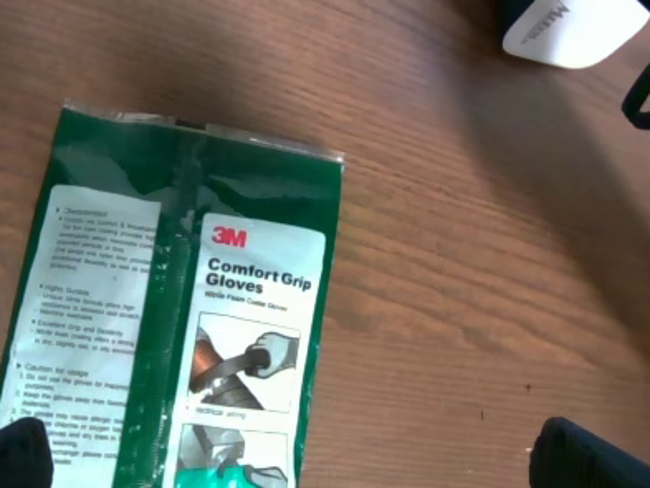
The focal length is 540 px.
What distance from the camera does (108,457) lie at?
0.696 feet

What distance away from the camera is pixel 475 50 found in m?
0.37

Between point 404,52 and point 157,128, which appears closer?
point 157,128

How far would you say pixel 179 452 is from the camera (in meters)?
0.22

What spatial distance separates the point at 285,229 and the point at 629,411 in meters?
0.27

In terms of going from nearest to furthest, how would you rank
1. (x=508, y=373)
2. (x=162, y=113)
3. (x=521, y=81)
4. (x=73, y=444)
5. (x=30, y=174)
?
(x=73, y=444)
(x=30, y=174)
(x=162, y=113)
(x=508, y=373)
(x=521, y=81)

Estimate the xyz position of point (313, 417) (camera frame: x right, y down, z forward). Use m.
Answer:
(-0.006, 0.087, 0.267)

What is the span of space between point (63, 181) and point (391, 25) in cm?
22.3

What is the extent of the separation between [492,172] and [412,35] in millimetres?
102

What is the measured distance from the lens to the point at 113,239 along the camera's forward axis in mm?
229

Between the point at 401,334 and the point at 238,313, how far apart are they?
103 mm

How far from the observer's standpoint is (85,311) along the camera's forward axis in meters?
0.22

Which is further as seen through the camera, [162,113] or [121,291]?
[162,113]

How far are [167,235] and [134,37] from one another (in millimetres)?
113

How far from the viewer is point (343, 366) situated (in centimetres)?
28.0

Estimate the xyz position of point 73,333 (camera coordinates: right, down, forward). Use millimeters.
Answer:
(-107, 38, 219)

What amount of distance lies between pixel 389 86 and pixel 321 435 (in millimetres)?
208

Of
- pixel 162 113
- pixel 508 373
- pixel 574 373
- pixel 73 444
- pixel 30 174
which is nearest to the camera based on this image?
pixel 73 444

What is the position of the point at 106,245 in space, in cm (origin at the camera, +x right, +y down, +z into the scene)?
(-9.5, 0.1, 22.7)

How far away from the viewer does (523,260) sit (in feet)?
1.14

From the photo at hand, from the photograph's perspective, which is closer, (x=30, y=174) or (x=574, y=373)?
(x=30, y=174)

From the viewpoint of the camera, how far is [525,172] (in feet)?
1.20

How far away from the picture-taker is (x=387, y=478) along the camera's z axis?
0.28m
